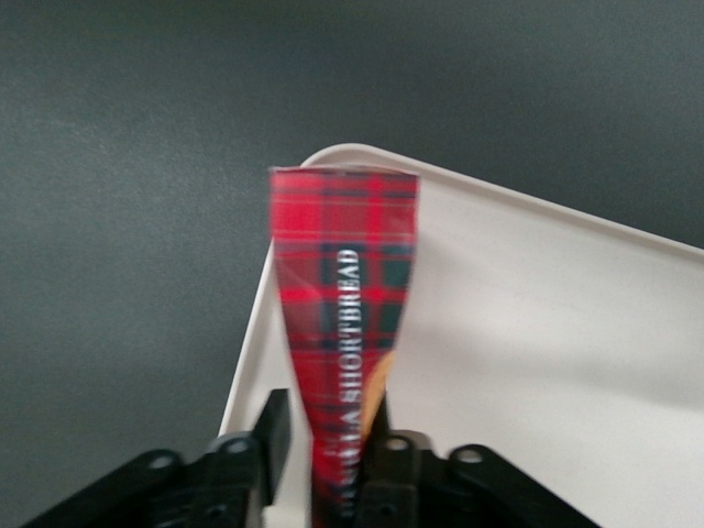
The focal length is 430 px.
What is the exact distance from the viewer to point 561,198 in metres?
0.231

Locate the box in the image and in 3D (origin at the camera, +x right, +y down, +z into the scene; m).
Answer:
(347, 331), at (-0.002, 0.016, 0.111)

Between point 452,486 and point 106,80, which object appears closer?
point 452,486

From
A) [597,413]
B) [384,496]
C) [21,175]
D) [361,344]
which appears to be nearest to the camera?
[384,496]

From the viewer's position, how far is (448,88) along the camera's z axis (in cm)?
22.4

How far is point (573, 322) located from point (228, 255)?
0.187 metres

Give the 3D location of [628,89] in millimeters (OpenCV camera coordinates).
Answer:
(152, -100, 235)

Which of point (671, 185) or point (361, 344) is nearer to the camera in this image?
point (361, 344)

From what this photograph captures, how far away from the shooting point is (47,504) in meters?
0.205

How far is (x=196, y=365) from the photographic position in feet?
0.694

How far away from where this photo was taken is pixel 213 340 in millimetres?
212

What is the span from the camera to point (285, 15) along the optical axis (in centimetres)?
21.4

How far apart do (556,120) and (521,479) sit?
19.8 cm

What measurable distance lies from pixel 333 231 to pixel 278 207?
0.63 inches

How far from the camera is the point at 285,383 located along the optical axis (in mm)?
214

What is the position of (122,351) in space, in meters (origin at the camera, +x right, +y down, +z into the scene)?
(-0.114, 0.040, 0.208)

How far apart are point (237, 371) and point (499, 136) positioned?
0.599 ft

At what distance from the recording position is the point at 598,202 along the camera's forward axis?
0.767 feet
